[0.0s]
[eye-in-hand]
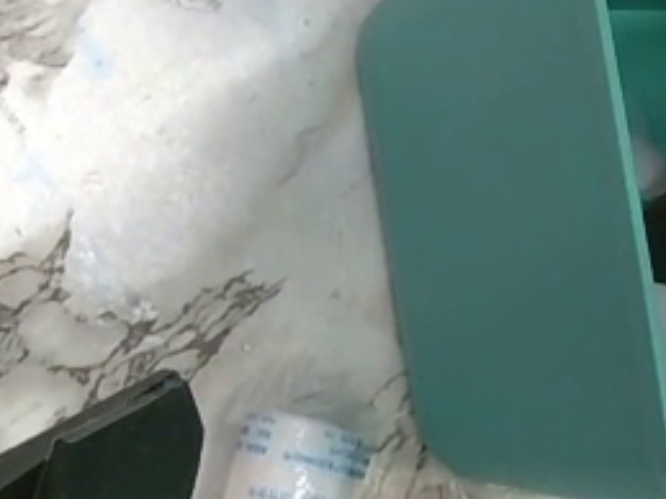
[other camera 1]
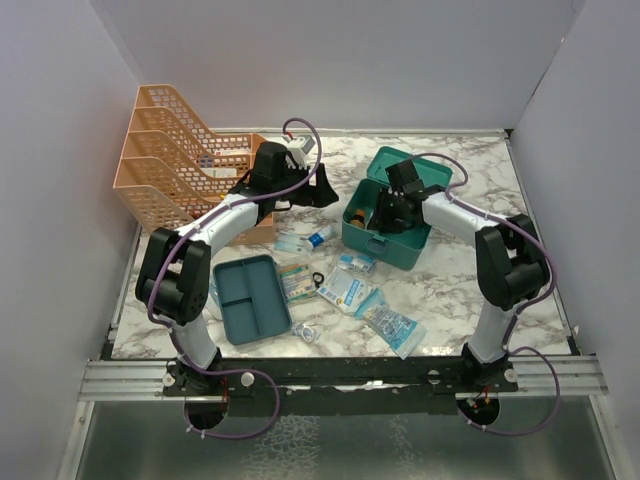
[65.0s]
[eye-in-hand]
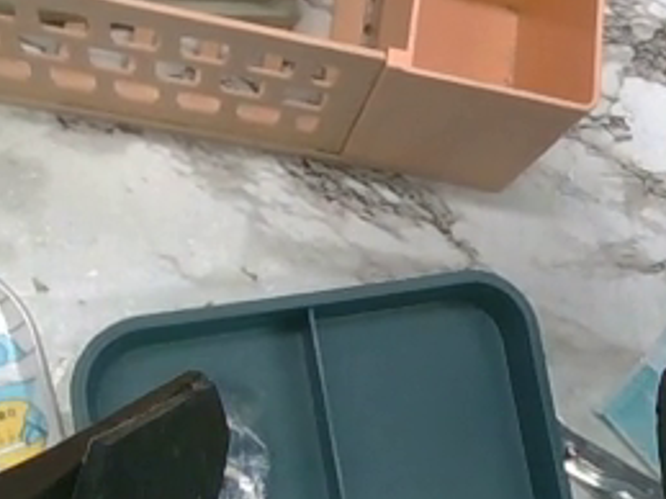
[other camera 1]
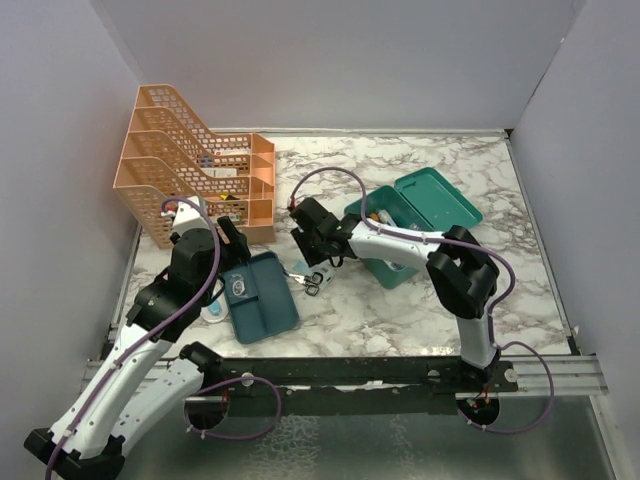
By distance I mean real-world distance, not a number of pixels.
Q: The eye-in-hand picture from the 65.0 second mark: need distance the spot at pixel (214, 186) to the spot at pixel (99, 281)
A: About 5.3 centimetres
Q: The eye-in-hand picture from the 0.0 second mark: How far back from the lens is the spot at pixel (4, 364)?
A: About 26.2 centimetres
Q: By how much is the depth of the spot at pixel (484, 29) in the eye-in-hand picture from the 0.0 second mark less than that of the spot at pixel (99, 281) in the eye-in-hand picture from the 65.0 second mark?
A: 13.8 centimetres
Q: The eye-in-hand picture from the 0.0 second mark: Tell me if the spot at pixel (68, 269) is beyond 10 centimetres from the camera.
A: Yep
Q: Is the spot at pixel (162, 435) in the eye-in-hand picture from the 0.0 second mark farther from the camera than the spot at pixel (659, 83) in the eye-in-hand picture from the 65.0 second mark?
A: Nope
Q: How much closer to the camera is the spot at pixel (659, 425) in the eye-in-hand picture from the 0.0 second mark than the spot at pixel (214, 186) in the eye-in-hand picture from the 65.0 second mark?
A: 19.8 centimetres
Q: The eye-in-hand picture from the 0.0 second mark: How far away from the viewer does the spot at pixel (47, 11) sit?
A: About 27.7 centimetres
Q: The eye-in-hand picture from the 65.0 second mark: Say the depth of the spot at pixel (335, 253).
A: About 38.0 centimetres
